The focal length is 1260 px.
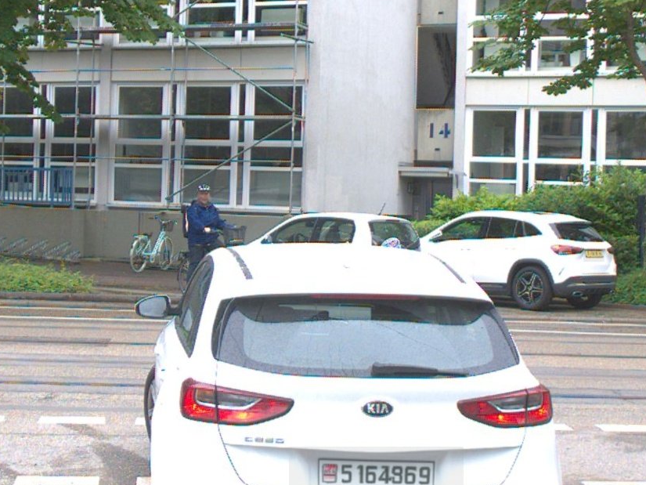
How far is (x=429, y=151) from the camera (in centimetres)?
3635

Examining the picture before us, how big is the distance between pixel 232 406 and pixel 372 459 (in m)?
0.58

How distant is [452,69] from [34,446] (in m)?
36.0

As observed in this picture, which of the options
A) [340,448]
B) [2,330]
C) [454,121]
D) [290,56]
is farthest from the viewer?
[454,121]

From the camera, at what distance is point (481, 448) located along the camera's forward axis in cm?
499

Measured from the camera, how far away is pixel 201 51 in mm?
30102

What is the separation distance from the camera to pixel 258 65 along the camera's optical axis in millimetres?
29624

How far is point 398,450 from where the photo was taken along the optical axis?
195 inches

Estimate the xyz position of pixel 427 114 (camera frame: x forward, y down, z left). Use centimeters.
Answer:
(3632, -352, -300)

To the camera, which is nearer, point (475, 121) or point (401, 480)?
point (401, 480)

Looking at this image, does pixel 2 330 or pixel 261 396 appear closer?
pixel 261 396

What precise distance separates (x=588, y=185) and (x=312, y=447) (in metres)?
30.1

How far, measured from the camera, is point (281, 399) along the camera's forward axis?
493 cm

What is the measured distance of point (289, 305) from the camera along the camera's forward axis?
5183mm

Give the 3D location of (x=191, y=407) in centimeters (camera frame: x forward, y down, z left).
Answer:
(514, 64, 54)

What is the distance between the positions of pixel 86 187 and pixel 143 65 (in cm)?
339

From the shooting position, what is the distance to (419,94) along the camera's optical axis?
40356mm

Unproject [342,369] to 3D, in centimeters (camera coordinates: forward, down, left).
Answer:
(504, 48, -8)

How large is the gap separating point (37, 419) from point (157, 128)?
24579 mm

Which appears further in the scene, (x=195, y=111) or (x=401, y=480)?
(x=195, y=111)

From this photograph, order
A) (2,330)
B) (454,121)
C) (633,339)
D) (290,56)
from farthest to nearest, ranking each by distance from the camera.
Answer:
(454,121) → (290,56) → (633,339) → (2,330)

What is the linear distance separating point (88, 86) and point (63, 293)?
13.0 metres

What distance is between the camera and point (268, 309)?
5.16 meters
